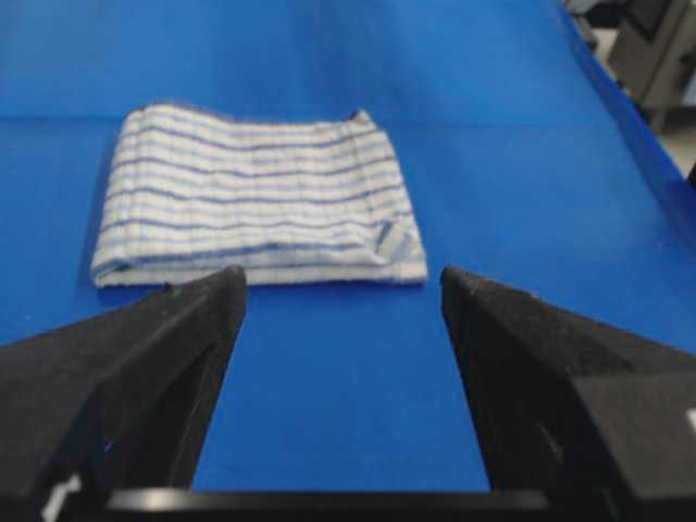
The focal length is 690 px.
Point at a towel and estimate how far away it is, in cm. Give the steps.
Position in the image: (259, 198)
Edges: (105, 196), (407, 192)
Span in pixels = √((407 - 105)² + (196 - 192)²) = 302 px
Physical span ≈ 18.5 cm
Depth = focal length × physical span / span in pixels = 690 × 18.5 / 302 = 42.3 cm
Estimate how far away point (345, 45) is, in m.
0.59
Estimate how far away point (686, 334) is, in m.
0.39
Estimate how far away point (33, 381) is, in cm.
9.2
